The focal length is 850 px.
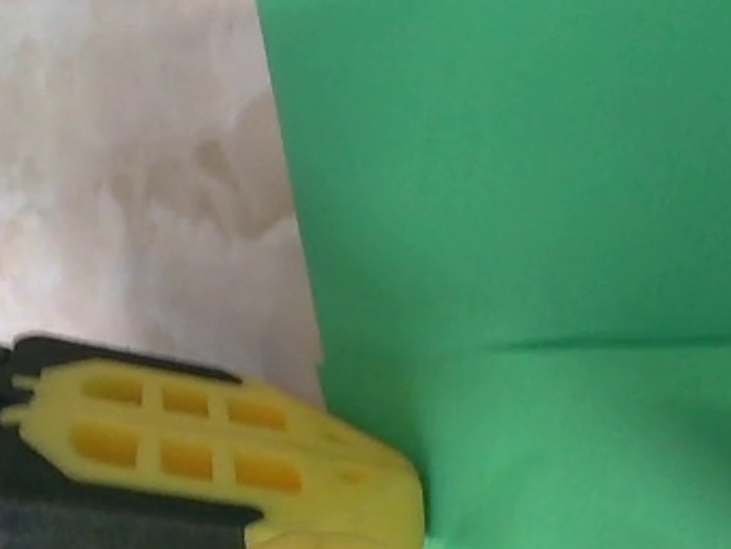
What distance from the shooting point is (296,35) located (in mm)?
146

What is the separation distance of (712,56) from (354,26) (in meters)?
0.06

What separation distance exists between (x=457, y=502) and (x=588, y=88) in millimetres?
68

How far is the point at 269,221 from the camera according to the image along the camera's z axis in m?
0.16

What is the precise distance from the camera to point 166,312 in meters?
0.19

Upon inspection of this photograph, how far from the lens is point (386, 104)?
13.4cm

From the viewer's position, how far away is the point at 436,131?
0.13m

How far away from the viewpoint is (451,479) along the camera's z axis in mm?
137

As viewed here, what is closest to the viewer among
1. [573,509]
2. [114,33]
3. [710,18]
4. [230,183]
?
[710,18]

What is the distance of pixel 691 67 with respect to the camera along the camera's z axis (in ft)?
0.33

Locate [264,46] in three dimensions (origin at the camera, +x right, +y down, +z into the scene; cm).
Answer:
(-1.8, -4.1, 15.2)

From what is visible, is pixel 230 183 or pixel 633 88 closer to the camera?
pixel 633 88

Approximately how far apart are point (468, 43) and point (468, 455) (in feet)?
0.21

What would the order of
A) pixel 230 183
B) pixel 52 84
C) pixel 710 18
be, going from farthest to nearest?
pixel 52 84 → pixel 230 183 → pixel 710 18

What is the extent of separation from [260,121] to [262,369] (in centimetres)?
4.9

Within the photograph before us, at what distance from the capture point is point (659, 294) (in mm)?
109

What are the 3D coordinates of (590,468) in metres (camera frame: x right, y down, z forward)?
(0.031, 0.027, 0.119)

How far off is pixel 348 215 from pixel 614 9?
55mm

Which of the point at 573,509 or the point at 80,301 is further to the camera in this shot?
the point at 80,301

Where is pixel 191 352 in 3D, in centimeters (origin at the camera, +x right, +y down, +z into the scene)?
(-3.8, 1.7, 18.2)

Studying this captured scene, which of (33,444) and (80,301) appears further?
(80,301)

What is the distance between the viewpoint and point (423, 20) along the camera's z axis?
0.417ft
